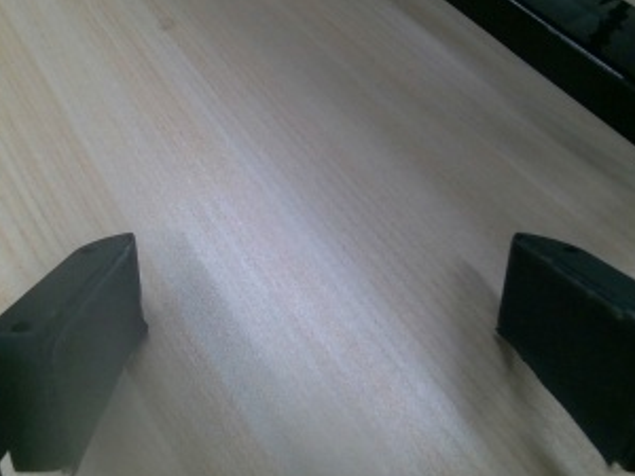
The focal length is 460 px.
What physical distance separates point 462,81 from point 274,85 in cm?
5.6

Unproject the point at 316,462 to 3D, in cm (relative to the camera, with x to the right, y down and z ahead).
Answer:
(0.0, 4.4, 9.0)

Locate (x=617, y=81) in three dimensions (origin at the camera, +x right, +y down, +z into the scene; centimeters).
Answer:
(8.1, -4.2, 13.0)

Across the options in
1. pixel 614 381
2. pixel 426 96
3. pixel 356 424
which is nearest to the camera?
pixel 614 381

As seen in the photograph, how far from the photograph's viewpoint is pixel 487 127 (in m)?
0.132

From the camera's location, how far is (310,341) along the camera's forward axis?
0.101 metres

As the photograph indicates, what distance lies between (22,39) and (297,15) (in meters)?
0.091

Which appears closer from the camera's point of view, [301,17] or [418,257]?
[418,257]

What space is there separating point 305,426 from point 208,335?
28 millimetres

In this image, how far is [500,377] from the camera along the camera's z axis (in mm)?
100

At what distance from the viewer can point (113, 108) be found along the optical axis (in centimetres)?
12.9

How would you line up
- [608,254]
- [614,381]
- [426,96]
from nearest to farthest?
[614,381], [608,254], [426,96]

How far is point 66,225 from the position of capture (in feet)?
0.362

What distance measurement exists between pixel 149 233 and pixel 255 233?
0.086ft

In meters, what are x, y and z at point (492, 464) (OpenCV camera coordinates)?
(0.033, 0.044, 0.092)

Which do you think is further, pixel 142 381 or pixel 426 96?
pixel 426 96

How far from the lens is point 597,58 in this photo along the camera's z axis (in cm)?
13.2

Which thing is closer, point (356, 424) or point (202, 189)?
point (356, 424)

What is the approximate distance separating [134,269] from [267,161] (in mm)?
52

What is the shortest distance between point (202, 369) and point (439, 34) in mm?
125

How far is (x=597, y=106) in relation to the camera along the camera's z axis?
13.5 centimetres

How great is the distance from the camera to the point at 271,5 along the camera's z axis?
15.4 cm

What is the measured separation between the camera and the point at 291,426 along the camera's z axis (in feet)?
0.304
